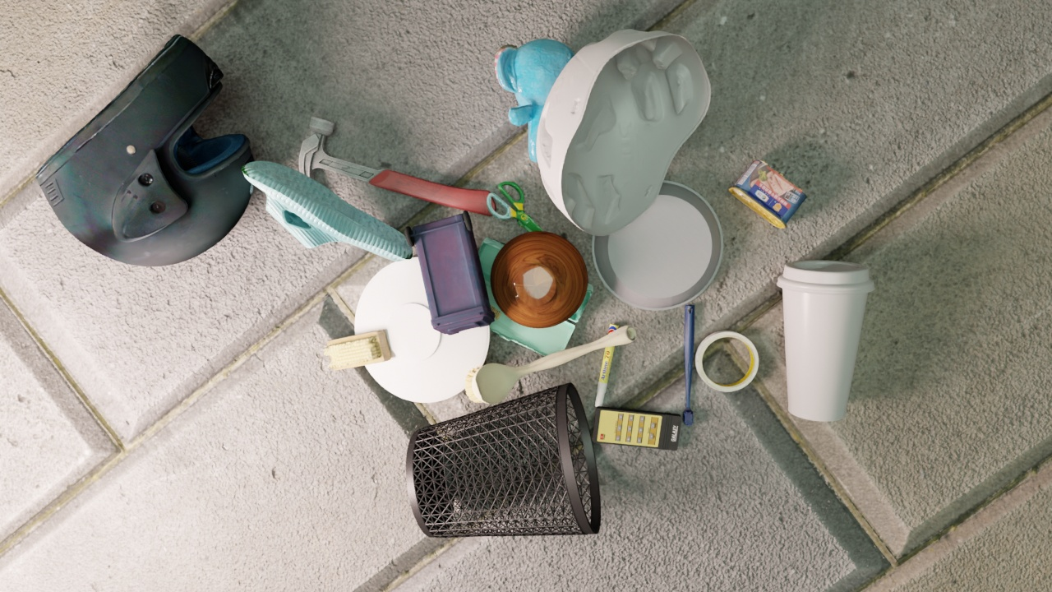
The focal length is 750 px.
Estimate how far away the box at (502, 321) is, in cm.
116.8
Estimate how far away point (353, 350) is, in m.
1.160
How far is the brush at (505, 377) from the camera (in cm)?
113.4
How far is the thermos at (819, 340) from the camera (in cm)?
110.9
